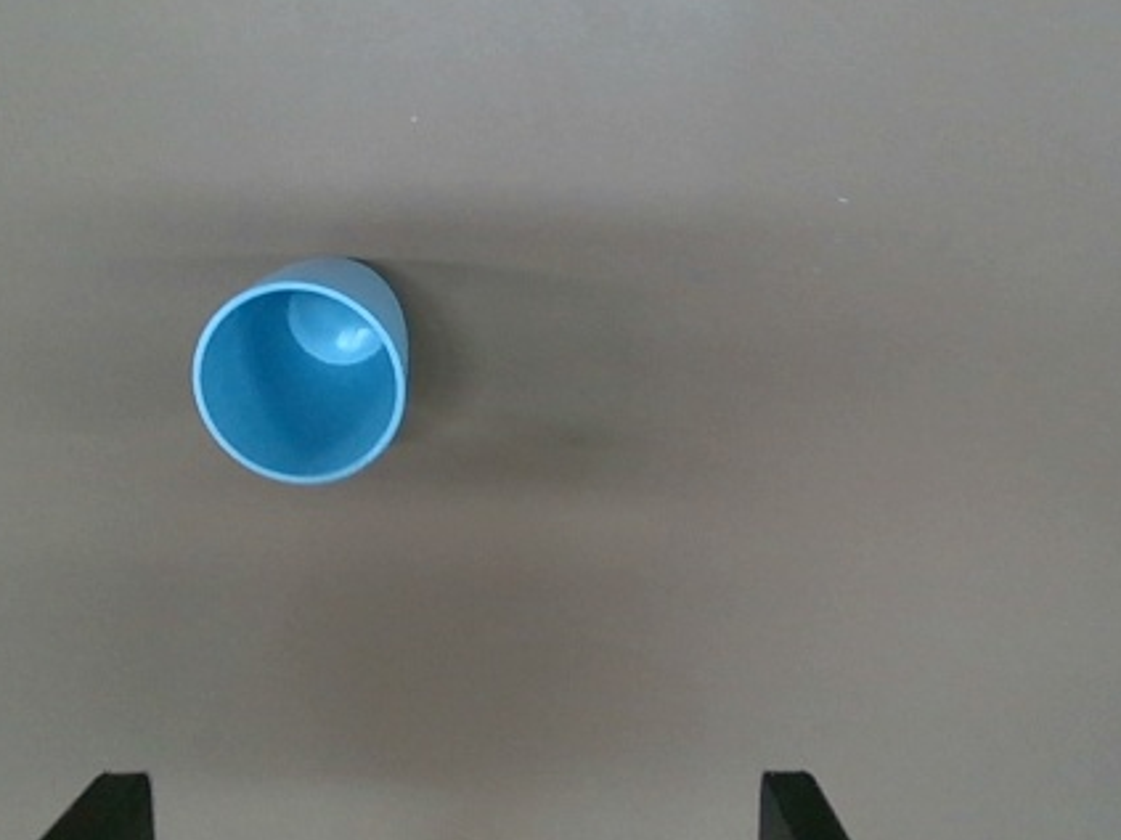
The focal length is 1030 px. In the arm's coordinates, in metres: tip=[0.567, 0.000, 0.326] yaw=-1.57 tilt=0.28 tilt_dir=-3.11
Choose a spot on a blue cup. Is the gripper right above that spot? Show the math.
Blue cup: pixel (300, 361)
Going straight down, the gripper lands at: (492, 282)
Error right in the picture: about -0.089 m
Error up in the picture: about -0.032 m
Picture right, in the arm's axes = (cos(yaw), sin(yaw)) = (cos(-1.57), sin(-1.57)) = (0.001, -1.000)
Picture up, in the arm's axes = (-sin(yaw), cos(yaw)) = (1.000, 0.001)
Move = error right * picture right + error up * picture up = -0.089 * (0.001, -1.000) + (-0.032) * (1.000, 0.001) = (-0.032, 0.089) m
Goal = tip + move = (0.567, 0.000) + (-0.032, 0.089) = (0.535, 0.089) m
Distance to move = sqrt((-0.032)^2 + 0.089^2) = 0.095 m
Lined up (within 0.02 m)? 0.095 >= 0.02, so no
